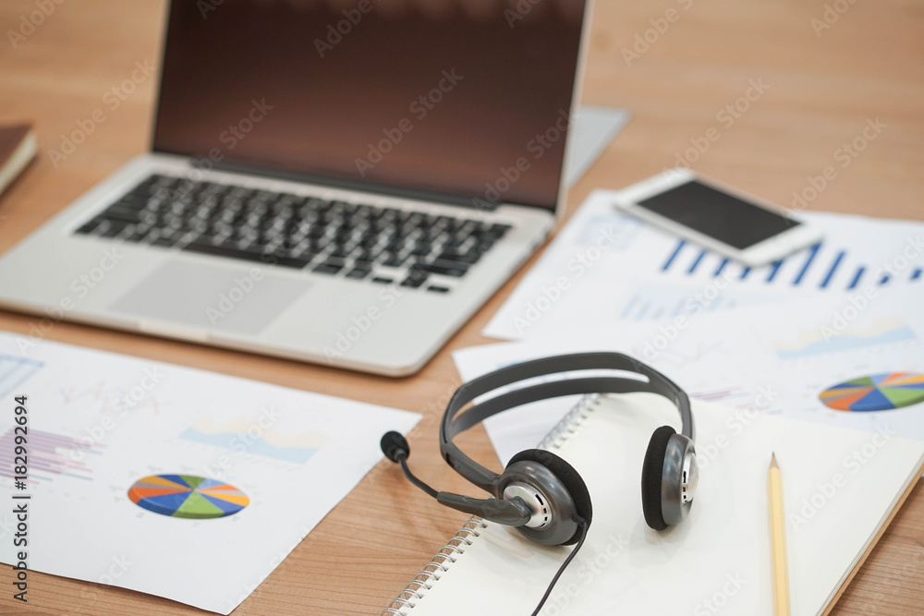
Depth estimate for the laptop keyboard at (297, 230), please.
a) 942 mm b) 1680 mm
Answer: a)
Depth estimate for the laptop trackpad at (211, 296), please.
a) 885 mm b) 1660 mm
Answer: a)
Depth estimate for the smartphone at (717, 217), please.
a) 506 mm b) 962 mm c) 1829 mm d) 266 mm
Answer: b)
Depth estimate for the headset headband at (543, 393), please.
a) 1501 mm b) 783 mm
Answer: b)
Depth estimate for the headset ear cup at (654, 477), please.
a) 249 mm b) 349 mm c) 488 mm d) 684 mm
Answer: d)
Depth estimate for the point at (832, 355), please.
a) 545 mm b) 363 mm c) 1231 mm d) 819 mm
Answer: d)
